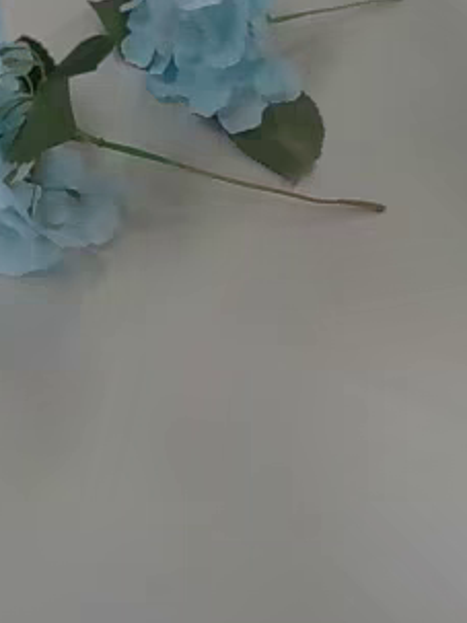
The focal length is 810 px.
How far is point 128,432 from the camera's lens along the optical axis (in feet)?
1.389

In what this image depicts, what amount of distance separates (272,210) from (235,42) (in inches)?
4.43

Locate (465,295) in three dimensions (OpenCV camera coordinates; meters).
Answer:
(0.150, -0.012, 0.537)

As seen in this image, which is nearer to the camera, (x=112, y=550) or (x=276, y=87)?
(x=112, y=550)

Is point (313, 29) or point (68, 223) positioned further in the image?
point (313, 29)

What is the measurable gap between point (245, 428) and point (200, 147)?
0.677 feet

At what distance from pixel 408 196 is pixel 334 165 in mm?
56

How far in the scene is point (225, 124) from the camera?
54.8 cm

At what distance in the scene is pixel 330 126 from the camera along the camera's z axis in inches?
23.37

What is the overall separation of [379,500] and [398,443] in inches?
1.47

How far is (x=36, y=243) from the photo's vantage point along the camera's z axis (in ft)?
1.441

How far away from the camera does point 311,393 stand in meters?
0.465

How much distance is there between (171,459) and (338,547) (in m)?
0.094

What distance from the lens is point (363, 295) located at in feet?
1.687

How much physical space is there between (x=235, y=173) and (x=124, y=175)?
77mm

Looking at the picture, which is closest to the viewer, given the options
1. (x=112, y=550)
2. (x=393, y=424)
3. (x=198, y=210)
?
(x=112, y=550)

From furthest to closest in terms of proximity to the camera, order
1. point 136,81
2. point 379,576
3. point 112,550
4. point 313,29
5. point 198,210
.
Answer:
1. point 313,29
2. point 136,81
3. point 198,210
4. point 379,576
5. point 112,550

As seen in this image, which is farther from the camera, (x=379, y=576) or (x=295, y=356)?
(x=295, y=356)

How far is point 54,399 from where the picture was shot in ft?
1.384

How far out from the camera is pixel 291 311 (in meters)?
0.492

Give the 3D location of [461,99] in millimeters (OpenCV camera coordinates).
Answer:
(183, -171, 650)

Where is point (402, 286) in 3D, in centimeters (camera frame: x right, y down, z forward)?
(10.7, -1.7, 52.6)

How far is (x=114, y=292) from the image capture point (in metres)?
0.467
